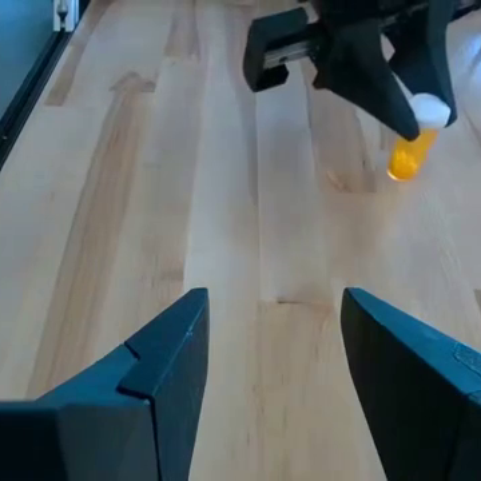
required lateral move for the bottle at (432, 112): right
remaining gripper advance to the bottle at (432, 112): 18.4 centimeters
